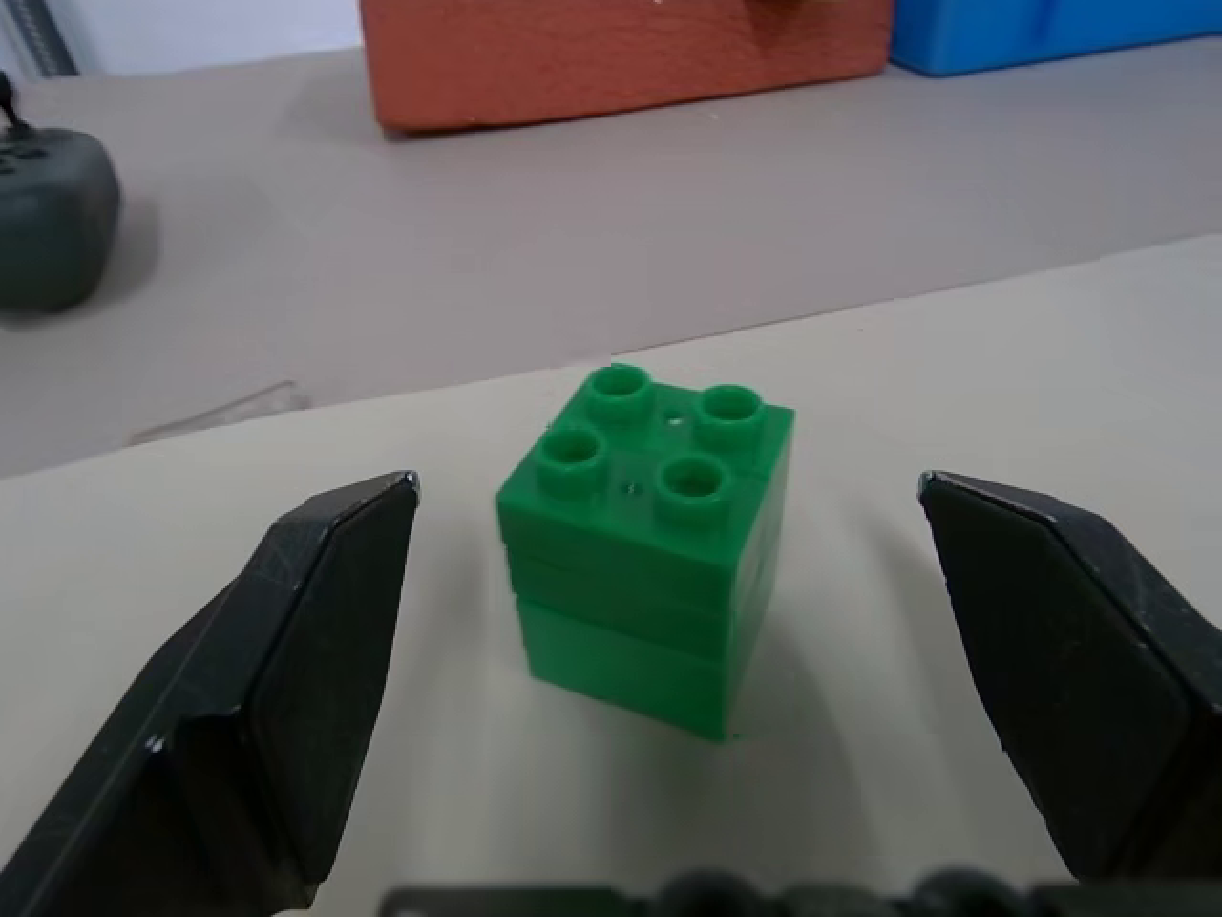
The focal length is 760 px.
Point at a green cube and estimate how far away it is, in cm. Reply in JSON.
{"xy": [652, 547], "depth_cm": 8.8}
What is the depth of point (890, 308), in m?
0.191
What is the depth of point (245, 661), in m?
0.061
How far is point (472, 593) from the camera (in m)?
0.127
